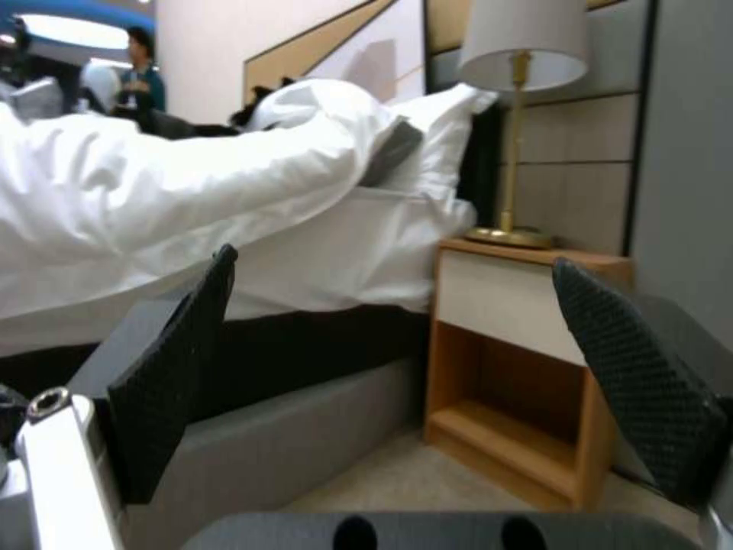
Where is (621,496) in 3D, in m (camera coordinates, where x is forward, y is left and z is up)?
(0.865, -0.593, -0.389)

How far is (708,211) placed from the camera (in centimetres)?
80.3

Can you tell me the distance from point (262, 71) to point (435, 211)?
1399 millimetres

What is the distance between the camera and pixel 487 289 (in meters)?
0.853

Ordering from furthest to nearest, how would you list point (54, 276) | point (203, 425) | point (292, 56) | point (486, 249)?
point (292, 56) → point (486, 249) → point (203, 425) → point (54, 276)

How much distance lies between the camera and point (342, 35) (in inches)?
59.08

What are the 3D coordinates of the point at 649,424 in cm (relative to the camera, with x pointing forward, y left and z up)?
(8.5, -6.4, -2.6)

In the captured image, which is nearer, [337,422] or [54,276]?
[54,276]

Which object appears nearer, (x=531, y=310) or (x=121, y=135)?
(x=121, y=135)

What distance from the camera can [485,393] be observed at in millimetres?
1127

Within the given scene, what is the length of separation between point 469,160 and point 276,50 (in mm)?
1185

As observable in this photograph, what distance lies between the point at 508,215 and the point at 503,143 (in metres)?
0.249

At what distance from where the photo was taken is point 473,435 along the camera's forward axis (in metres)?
0.907

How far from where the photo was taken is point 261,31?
1934mm

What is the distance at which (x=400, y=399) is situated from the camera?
99.7 cm

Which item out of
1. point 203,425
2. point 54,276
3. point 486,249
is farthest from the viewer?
point 486,249

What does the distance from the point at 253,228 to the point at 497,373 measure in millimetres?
849

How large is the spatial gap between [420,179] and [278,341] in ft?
1.752

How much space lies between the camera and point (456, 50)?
1164mm

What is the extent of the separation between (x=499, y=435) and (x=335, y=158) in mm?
637

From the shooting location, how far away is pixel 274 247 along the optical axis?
63.7 centimetres

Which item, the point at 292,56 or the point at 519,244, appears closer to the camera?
the point at 519,244

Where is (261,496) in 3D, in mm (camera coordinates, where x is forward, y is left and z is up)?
(701, 199, -313)
